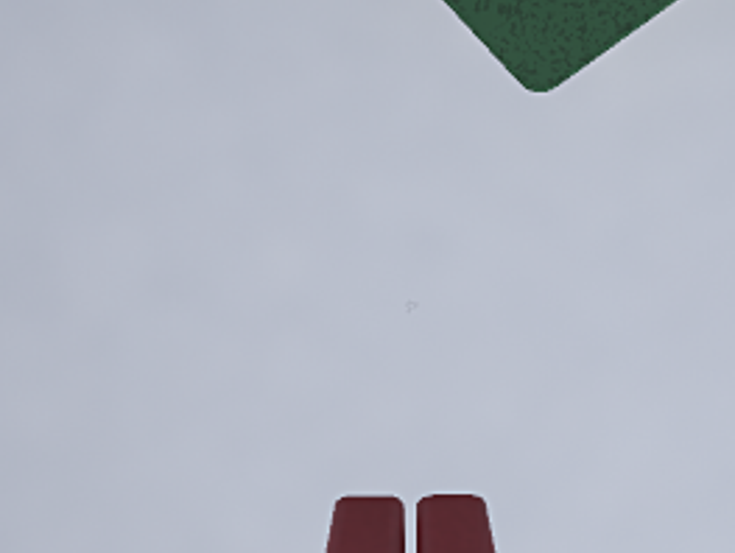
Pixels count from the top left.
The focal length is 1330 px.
Question: Which object has the greater depth, the spot at x=708, y=93 or the spot at x=666, y=384?
Answer: the spot at x=666, y=384

Question: what's the real distance the spot at x=188, y=316 to the spot at x=708, y=93
Answer: ~0.089 m

Question: Tell me how far into the scene the spot at x=409, y=9 sits, measured from the camera.
Answer: ~0.182 m

